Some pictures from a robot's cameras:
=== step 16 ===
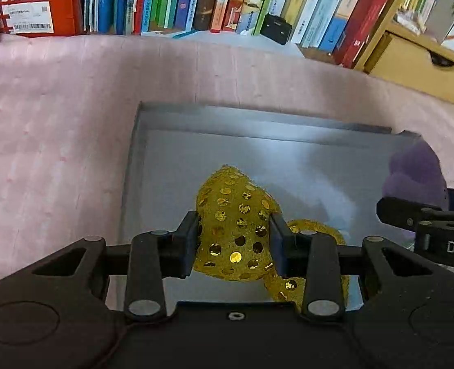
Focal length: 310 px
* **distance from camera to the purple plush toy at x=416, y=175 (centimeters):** 18.8
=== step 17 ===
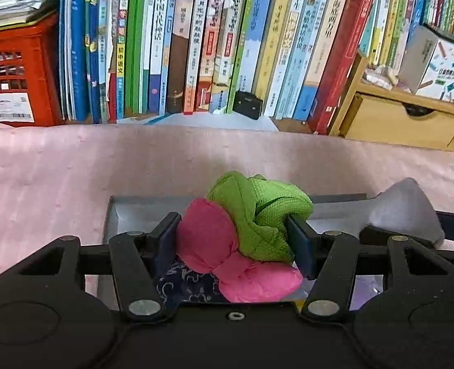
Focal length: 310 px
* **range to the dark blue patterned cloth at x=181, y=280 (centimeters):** 17.8
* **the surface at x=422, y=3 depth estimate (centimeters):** 31.7
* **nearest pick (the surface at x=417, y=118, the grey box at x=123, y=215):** grey box at x=123, y=215
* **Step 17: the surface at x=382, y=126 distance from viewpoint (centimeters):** 38.2
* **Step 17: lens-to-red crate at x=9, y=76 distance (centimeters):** 26.1
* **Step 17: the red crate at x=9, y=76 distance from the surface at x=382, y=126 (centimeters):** 47.8
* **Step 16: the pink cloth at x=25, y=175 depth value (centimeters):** 20.2
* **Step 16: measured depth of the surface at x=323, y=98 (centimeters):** 32.2
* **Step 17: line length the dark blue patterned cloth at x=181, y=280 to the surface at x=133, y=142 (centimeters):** 20.1
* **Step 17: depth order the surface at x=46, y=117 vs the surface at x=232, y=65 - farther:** surface at x=232, y=65
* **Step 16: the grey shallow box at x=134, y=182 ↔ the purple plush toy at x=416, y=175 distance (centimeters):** 20.0
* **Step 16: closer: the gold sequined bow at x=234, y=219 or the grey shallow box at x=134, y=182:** gold sequined bow
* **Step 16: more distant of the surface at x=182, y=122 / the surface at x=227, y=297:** surface at x=182, y=122
